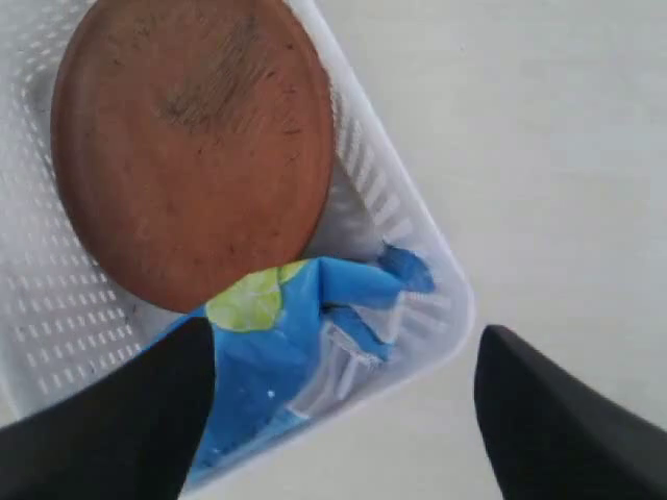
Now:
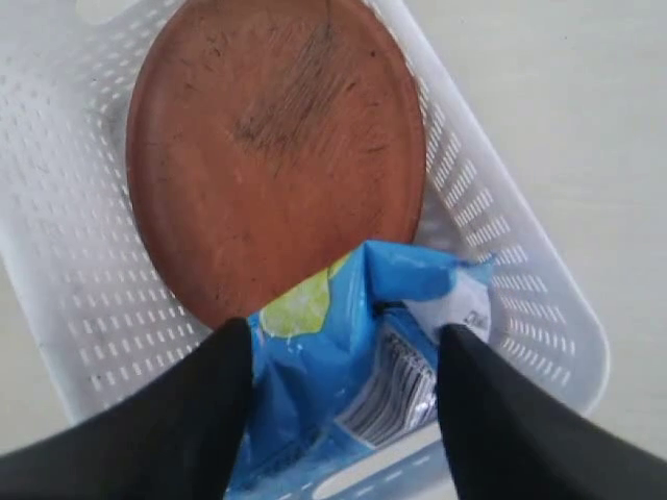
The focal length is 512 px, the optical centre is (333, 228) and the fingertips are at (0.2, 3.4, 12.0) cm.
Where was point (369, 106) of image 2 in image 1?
[286, 93]
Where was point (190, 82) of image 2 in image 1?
[117, 59]
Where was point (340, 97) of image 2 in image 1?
[260, 83]
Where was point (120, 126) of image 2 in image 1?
[44, 97]
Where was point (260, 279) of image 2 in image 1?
[181, 249]
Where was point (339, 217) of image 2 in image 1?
[257, 192]
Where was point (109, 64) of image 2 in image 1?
[37, 35]
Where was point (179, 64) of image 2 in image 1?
[108, 40]
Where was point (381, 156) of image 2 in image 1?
[296, 138]
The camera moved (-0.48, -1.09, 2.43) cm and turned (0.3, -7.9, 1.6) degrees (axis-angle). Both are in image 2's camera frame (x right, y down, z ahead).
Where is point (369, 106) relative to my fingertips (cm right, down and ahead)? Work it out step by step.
Match in image 1: (286, 93)
Lens distortion: small
Corrected for the turn = (286, 93) rotated by (-0.3, 7.9, -1.6) degrees = (353, 97)
Disparity in x = 353 - 369 = -16 px
Pixels from centre = 353 - 333 = 20 px
Depth = (focal length × move right - pixels from centre × move ahead) / disparity = (512 × (-0.48) - 20 × 2.43) / (-16) = (-245.76 - 48.6) / (-16) = -294.36 / (-16) = 18.4 cm
Right of the camera = (x - centre x) × depth / focal length = (369 - 333) × 18.4 / 512 = 1.3 cm
Down from the camera = (y - centre y) × depth / focal length = (106 - 228) × 18.4 / 512 = -4.4 cm
Offset = (right, down, depth) - fingertips = (1.3, -4.4, 18.4) - (0.2, 3.4, 12.0) = (1.1, -7.8, 6.4) cm
Between the fingers? no
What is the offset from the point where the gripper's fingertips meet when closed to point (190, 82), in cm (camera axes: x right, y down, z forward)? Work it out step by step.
Match in image 1: (117, 59)
Lens distortion: small
Corrected for the turn = (117, 59) rotated by (-0.3, 7.9, -1.6) degrees = (192, 75)
Disparity in y = 75 - 82 = -7 px, too small to triangulate
Estimated depth ≈ 22.4 cm
Right of the camera = (x - centre x) × depth / focal length = (190 - 333) × 22.4 / 512 = -6.3 cm
Down from the camera = (y - centre y) × depth / focal length = (82 - 228) × 22.4 / 512 = -6.4 cm
Offset = (right, down, depth) - fingertips = (-6.3, -6.4, 22.4) - (0.2, 3.4, 12.0) = (-6.5, -9.8, 10.4) cm
Between the fingers? no
